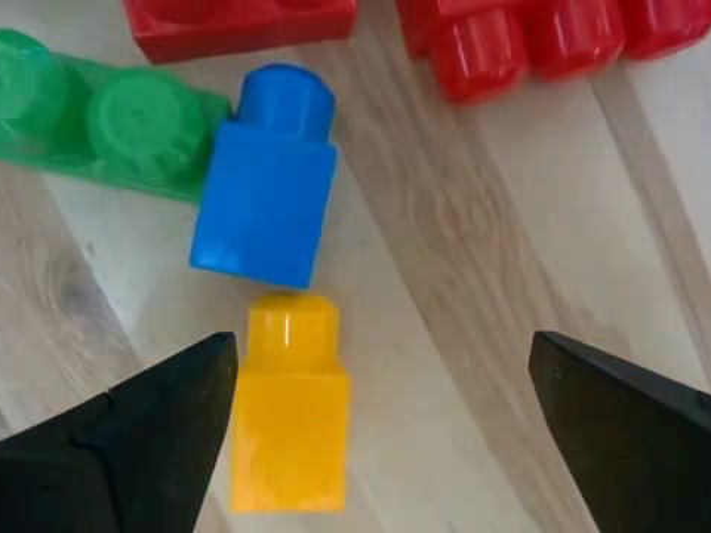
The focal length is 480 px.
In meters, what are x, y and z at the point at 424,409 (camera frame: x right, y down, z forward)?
(0.023, 0.049, 0.163)

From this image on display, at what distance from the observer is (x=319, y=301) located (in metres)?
0.133

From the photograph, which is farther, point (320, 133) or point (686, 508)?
point (320, 133)

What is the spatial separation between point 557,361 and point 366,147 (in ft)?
0.300

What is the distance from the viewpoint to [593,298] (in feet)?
0.562

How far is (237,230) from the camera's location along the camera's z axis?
4.68 inches

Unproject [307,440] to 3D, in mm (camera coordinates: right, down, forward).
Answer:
(-13, 45, 124)

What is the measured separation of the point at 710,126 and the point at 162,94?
0.613 ft

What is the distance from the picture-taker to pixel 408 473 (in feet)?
0.534

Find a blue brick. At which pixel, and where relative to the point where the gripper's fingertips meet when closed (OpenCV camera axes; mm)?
[265,176], offset (-31, -42, 10)

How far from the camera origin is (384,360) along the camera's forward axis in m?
0.160

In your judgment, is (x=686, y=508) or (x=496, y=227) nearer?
(x=686, y=508)

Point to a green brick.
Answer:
(79, 110)

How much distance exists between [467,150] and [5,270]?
0.491 feet

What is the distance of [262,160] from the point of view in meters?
0.120

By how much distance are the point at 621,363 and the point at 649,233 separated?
0.106 meters

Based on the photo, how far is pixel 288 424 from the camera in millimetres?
124

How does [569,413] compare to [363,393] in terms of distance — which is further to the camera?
[363,393]

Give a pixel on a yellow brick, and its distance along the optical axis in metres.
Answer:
(291, 400), 0.124 metres

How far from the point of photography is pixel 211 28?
0.126 metres
